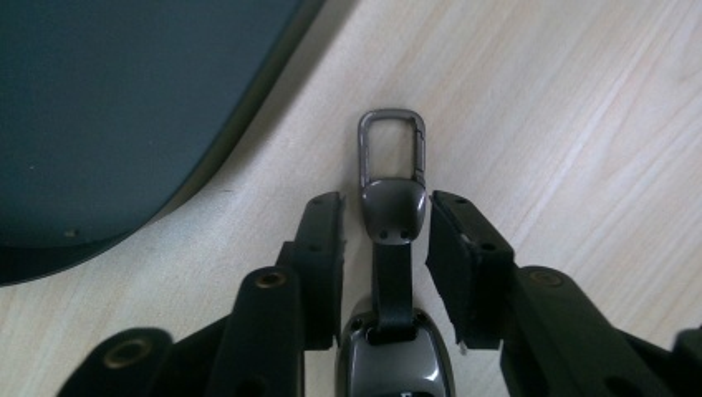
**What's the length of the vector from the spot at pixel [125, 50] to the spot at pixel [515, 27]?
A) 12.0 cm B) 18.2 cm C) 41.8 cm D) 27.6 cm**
A

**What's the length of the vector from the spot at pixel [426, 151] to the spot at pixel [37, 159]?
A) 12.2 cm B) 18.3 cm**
A

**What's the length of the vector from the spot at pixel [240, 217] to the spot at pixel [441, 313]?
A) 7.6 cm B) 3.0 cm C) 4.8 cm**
A

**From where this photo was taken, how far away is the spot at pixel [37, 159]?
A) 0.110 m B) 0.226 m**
A

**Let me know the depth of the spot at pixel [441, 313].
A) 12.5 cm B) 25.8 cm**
A

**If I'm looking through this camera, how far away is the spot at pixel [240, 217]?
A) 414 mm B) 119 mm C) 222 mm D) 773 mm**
B

